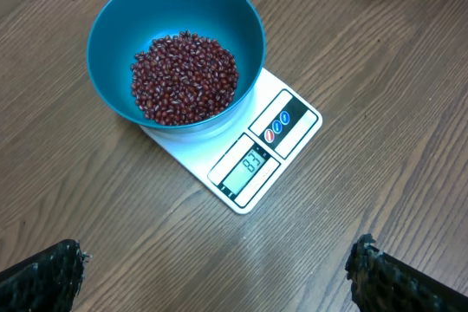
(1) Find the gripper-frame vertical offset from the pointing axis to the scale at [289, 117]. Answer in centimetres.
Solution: It's 3.1 centimetres down in the gripper's frame.
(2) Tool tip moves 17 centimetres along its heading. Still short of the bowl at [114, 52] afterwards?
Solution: yes
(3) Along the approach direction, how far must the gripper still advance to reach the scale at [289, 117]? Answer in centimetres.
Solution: 24.3 centimetres along the approach axis.
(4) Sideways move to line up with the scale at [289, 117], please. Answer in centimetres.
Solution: About 8.0 centimetres to the right, I think.
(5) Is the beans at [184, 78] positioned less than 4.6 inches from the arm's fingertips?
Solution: no
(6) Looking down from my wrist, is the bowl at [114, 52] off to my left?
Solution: yes
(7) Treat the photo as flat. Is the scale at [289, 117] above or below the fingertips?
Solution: In the photo, the scale at [289, 117] is above the fingertips.
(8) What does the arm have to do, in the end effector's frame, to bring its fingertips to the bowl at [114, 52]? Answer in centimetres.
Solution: Go 11.0 centimetres to the left, 4.1 centimetres up and 24.2 centimetres forward.
